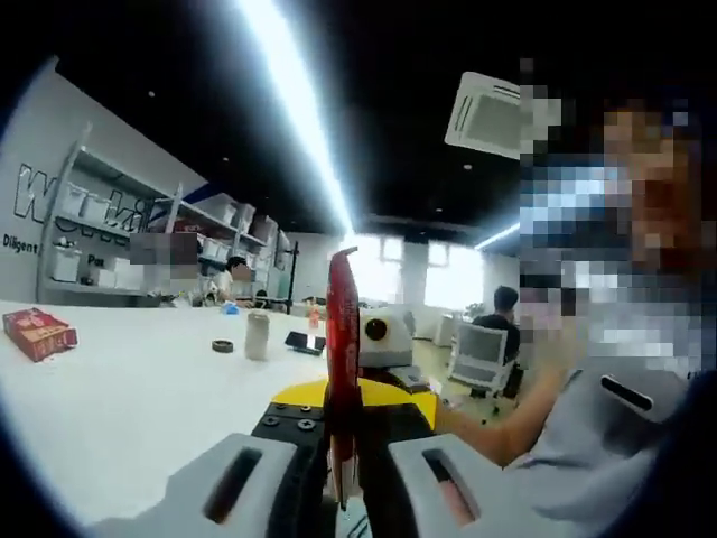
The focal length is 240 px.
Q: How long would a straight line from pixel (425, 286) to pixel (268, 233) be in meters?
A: 3.72 m.
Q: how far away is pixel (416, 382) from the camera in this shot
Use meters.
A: 0.19 m.
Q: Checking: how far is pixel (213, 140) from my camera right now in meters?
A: 2.31 m.
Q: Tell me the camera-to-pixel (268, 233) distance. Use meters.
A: 5.04 m.
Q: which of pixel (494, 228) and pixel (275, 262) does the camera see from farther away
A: Pixel (494, 228).
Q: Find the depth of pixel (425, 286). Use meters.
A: 5.18 m.
